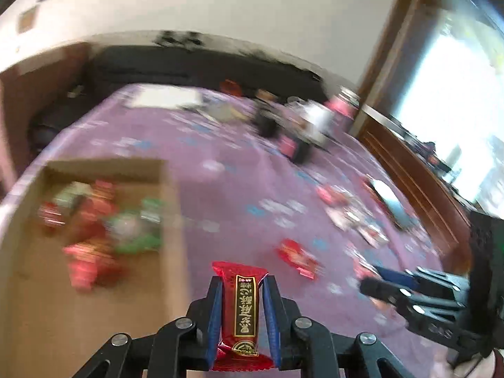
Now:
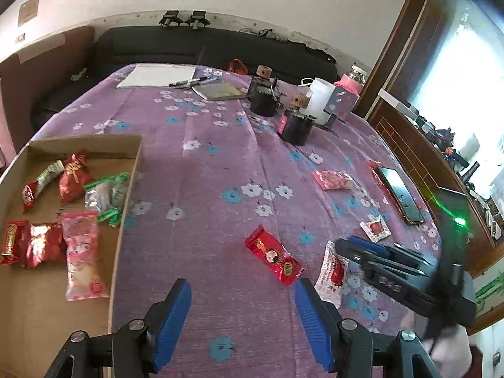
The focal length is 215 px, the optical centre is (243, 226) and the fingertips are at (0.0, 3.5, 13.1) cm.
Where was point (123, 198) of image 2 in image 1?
[157, 221]
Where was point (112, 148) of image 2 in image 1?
[140, 169]
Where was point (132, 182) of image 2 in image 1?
[165, 203]
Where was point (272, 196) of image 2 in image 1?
[288, 210]
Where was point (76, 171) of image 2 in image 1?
[101, 194]
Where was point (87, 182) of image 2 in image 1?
[114, 206]
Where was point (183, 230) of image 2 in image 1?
[219, 240]
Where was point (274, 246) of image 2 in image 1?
[299, 251]
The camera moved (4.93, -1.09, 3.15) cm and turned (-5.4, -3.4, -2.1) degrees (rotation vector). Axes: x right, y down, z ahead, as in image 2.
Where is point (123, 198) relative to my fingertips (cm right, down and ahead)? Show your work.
Match in image 1: (157, 221)
Lens distortion: too large to triangulate
Depth by eye ≈ 20.0 cm
Right of the camera ≈ -12.6 cm
Down from the camera ≈ -3.0 cm
From the fingertips = (right, down, depth) − fingertips = (-12.6, -3.0, 20.0) − (0.0, 3.5, 13.1) = (-12.6, -6.5, 6.9) cm
Between the fingers? no
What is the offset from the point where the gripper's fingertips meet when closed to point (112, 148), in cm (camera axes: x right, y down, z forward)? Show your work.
Match in image 1: (140, 169)
Lens distortion: too large to triangulate
Depth by eye ≈ 23.1 cm
Right of the camera ≈ -17.2 cm
Down from the camera ≈ -10.2 cm
From the fingertips = (right, down, depth) − fingertips = (-17.2, -10.2, 23.1) − (0.0, 3.5, 13.1) = (-17.2, -13.7, 10.0) cm
Between the fingers? no
